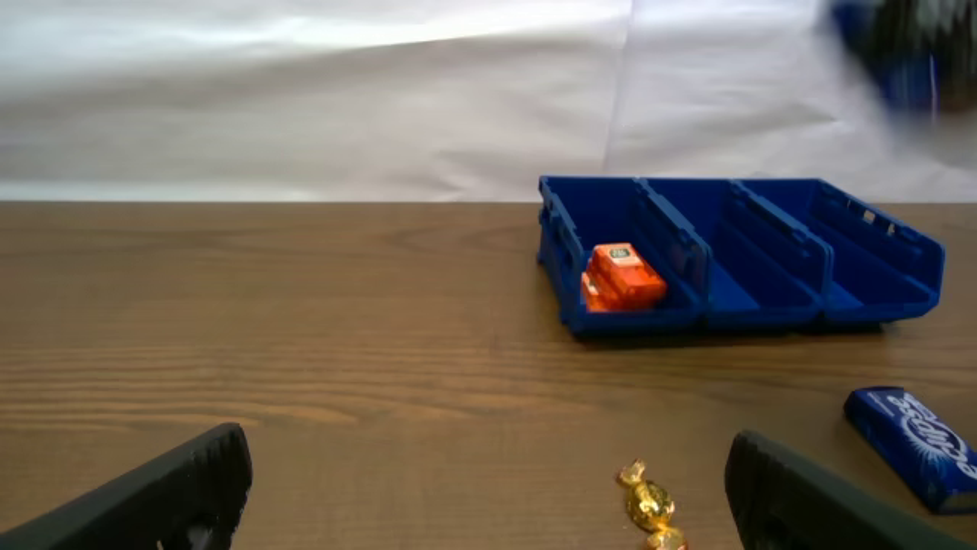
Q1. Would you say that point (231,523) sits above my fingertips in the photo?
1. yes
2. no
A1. 2

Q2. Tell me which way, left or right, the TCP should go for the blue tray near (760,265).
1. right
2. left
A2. 1

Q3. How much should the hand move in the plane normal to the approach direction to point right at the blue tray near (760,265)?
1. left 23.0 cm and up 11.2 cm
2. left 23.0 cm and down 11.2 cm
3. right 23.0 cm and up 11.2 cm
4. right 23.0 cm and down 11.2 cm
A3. 4

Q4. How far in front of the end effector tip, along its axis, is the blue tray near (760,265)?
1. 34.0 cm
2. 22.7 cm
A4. 1

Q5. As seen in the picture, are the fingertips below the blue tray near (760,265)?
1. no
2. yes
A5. 2

